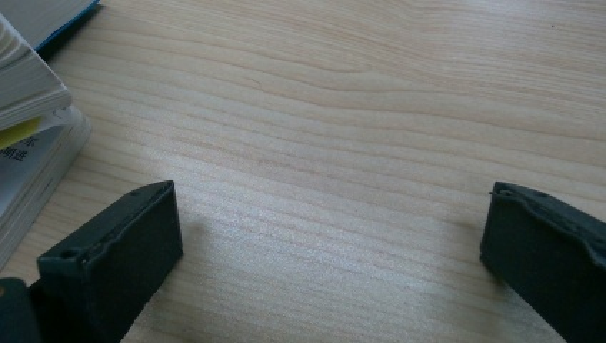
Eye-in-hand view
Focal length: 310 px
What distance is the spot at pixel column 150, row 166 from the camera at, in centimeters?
The camera is 10.8 centimeters from the spot at pixel column 150, row 166.

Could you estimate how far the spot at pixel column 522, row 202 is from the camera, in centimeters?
Its depth is about 6.8 centimeters.

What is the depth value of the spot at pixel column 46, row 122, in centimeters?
I'd say 8.2 centimeters.

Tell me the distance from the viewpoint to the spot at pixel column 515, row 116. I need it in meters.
0.116 meters from the camera.

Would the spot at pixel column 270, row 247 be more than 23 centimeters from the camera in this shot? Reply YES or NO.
NO.

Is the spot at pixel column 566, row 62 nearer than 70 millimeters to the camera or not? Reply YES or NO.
NO.

